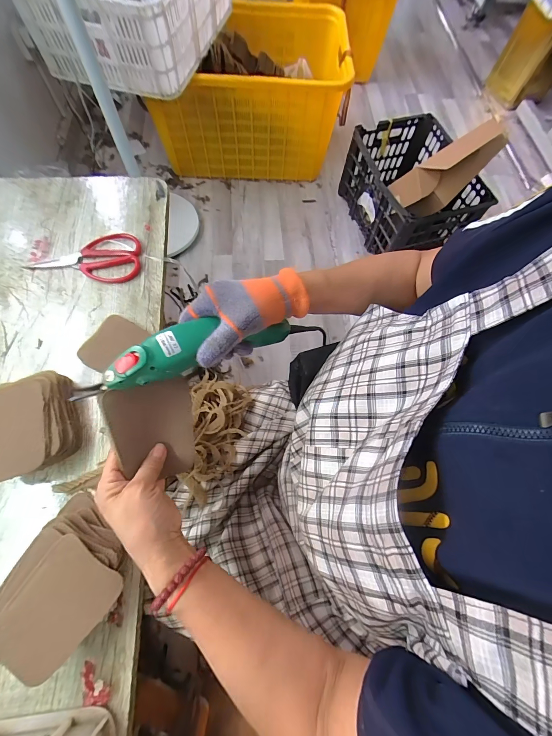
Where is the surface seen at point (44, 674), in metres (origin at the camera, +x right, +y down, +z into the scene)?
(-0.221, 0.293, 0.294)

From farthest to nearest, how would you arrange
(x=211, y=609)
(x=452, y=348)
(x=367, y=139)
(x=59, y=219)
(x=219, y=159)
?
1. (x=219, y=159)
2. (x=367, y=139)
3. (x=59, y=219)
4. (x=211, y=609)
5. (x=452, y=348)

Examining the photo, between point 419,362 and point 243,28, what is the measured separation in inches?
63.06

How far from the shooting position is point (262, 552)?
16.12 inches

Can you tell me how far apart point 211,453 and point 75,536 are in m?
0.175

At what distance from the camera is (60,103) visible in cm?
137.1

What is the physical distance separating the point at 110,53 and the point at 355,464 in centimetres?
130.9

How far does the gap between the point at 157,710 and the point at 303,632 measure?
64.0 cm

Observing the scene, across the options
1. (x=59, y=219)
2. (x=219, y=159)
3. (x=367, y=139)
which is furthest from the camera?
(x=219, y=159)

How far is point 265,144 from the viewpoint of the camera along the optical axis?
1252 millimetres

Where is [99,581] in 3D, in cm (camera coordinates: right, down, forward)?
(-18.4, 22.2, 32.0)

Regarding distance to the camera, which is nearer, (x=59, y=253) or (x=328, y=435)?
(x=328, y=435)

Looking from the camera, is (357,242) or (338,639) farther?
(357,242)

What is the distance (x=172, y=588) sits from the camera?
0.268 metres

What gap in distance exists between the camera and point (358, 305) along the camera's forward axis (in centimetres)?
38.2

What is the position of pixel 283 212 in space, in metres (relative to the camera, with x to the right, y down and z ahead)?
(0.034, -0.680, 1.348)

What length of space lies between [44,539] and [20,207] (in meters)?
0.598

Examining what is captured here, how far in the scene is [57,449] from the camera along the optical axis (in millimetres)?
388

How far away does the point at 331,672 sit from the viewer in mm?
260

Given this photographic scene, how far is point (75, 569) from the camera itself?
12.68 inches

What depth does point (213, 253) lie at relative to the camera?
126.3 cm

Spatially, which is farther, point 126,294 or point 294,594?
point 126,294

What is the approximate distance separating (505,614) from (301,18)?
188.2 cm
